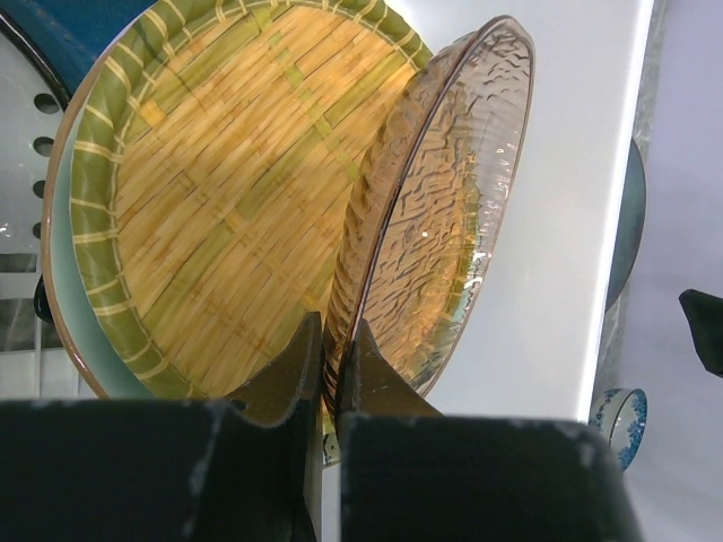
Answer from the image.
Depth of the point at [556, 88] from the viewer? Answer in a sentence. Looking through the camera, the point at [556, 88] is about 227 millimetres away.
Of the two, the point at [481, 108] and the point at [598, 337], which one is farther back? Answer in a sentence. As for the point at [481, 108] and the point at [598, 337], the farther away is the point at [598, 337].
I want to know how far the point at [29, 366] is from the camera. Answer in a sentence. The point at [29, 366] has a depth from the camera of 195 millimetres.
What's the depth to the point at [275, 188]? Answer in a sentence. In camera coordinates, the point at [275, 188] has a depth of 164 millimetres.
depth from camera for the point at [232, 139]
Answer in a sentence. Along the camera's viewing axis, the point at [232, 139] is 149 millimetres out.
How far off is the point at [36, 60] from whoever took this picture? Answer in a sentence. In camera coordinates, the point at [36, 60] has a depth of 153 millimetres.
